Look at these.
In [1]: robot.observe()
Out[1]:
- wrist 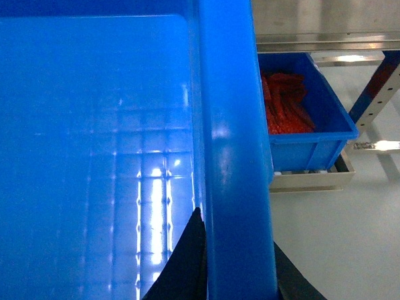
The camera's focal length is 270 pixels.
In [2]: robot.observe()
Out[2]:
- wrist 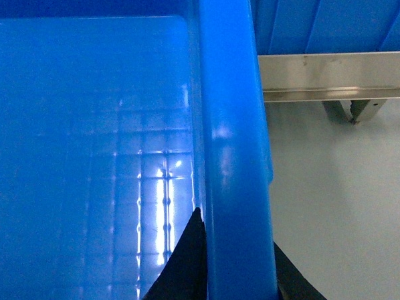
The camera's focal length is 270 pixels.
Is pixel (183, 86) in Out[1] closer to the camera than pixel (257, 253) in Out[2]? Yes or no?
No.
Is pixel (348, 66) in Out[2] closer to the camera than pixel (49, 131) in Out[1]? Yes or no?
No.
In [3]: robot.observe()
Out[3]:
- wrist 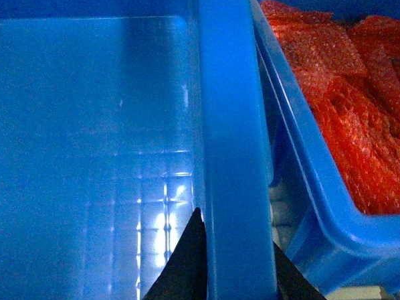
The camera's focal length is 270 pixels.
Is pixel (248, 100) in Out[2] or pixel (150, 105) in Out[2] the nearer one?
pixel (248, 100) in Out[2]
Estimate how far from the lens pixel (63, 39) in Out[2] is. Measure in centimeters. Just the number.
26.4
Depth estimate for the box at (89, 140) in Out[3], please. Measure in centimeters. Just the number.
24.0
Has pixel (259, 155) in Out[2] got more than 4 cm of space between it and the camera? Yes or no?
Yes.
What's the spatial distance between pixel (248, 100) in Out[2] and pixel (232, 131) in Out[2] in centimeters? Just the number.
1.1
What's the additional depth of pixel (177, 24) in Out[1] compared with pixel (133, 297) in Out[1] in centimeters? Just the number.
6.8
